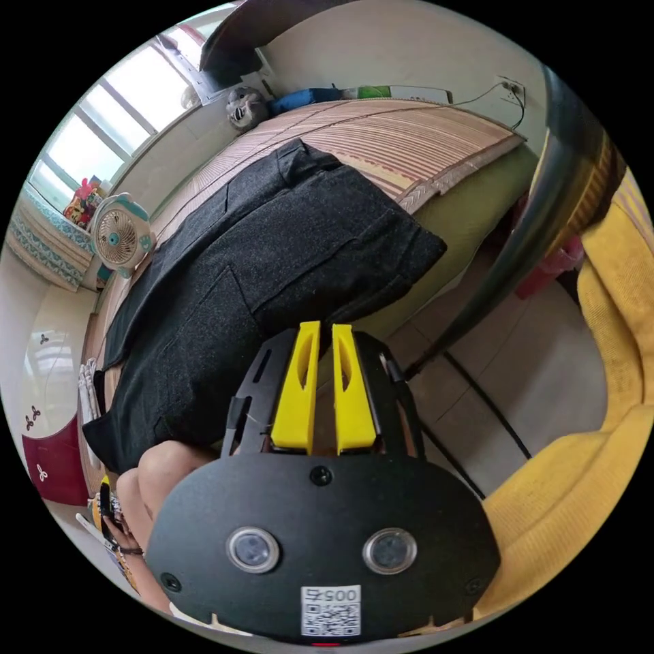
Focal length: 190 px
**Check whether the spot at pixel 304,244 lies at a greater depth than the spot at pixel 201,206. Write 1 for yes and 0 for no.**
0

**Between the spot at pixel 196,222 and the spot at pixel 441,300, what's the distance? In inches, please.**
36.4 in.

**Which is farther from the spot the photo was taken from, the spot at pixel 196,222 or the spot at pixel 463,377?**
The spot at pixel 463,377.

